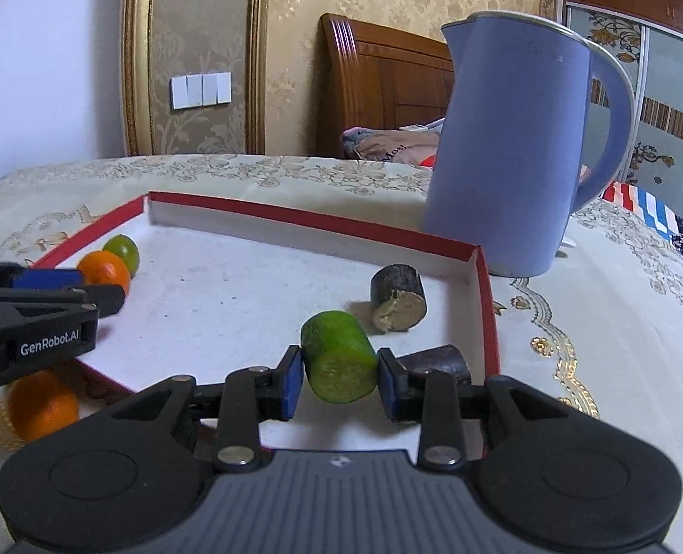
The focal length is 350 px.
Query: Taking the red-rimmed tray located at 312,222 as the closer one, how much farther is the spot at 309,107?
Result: about 806 millimeters
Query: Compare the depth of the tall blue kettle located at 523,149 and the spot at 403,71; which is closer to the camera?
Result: the tall blue kettle located at 523,149
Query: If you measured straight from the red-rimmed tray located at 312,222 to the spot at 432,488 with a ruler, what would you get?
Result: about 251 millimeters
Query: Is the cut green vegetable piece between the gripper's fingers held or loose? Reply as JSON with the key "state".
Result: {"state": "held"}
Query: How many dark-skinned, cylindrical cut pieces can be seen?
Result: Two pieces
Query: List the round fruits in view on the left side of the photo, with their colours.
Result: Two orange fruits, one small green fruit
